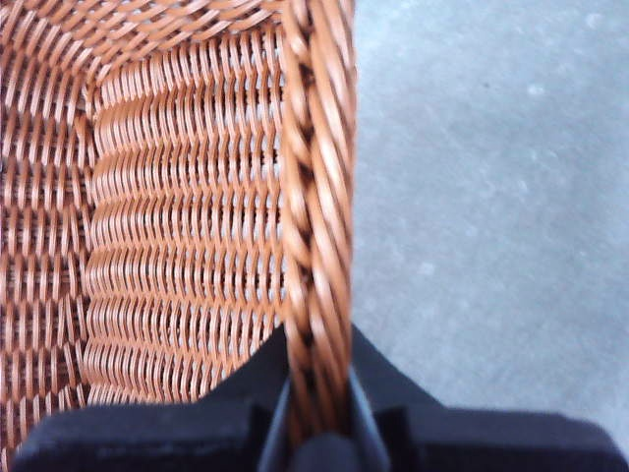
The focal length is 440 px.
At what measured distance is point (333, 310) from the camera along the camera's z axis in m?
0.09

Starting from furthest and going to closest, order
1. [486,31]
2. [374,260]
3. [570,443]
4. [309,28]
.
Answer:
[486,31]
[374,260]
[309,28]
[570,443]

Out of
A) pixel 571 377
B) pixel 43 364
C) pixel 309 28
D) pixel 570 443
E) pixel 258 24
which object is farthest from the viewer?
pixel 571 377

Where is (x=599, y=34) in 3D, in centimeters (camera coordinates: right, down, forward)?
(24.3, -17.5, 38.9)

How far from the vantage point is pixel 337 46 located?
90 mm

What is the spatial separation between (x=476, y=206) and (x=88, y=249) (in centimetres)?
28.7

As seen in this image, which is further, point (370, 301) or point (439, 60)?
point (439, 60)

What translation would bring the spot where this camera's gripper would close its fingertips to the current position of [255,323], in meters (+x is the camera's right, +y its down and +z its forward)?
(-0.028, 0.011, 0.052)

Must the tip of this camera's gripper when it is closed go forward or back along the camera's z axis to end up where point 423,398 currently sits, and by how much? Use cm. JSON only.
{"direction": "back", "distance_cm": 5.2}

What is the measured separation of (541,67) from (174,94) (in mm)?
328

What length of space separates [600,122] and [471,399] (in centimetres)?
24.8

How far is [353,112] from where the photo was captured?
0.302 ft

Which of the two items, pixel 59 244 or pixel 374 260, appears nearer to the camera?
pixel 59 244

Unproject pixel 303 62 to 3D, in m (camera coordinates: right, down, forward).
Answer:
(-0.004, -0.037, 0.094)

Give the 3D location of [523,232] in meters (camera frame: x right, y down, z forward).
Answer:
(0.160, -0.002, 0.354)

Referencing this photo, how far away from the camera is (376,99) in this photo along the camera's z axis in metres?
0.42

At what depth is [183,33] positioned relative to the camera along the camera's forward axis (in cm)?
20.6

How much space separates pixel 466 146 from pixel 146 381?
0.31m

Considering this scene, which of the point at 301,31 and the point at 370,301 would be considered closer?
the point at 301,31

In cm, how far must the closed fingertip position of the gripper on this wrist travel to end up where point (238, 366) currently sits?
6.9

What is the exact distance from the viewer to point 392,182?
39.4 cm

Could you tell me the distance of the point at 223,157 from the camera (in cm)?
20.0

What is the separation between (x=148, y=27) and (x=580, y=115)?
13.33 inches

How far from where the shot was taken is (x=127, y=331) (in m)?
0.22

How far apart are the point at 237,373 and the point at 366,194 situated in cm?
31.8

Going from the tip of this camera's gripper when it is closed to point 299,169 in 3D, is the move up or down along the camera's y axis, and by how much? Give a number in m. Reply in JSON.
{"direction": "up", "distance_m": 0.040}

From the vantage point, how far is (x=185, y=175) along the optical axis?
0.21 meters
